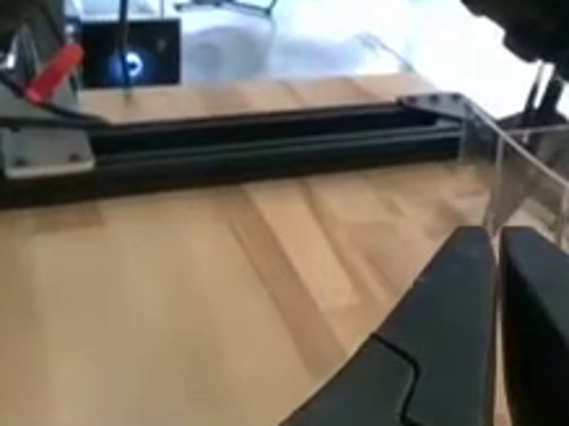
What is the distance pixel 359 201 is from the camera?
0.56 meters

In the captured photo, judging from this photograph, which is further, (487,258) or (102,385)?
(102,385)

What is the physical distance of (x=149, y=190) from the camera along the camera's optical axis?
0.56 m

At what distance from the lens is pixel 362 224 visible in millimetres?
535

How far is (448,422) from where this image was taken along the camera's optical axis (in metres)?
0.06

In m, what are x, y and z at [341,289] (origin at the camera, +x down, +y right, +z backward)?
(0.041, 0.033, -0.471)

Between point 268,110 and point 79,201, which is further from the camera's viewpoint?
point 268,110

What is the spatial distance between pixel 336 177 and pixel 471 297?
508mm

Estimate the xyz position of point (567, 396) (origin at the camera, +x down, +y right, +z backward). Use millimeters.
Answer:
(16, 25, -73)

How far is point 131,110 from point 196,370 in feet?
0.92

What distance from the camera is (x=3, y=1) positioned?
0.49 metres

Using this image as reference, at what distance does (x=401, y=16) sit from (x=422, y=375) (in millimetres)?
3670

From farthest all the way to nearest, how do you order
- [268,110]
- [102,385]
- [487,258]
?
[268,110] → [102,385] → [487,258]

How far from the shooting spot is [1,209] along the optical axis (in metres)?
0.54

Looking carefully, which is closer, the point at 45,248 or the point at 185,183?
the point at 45,248

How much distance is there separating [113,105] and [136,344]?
0.27 m

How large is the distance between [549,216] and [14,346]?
0.28m

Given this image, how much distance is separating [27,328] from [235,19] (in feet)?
10.36

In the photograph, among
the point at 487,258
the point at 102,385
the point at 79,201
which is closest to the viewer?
the point at 487,258

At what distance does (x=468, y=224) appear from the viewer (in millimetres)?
536

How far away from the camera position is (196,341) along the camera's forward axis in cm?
43.1

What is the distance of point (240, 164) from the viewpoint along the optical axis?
57.7 cm

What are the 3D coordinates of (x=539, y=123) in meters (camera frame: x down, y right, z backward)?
(-0.055, 0.159, -0.507)
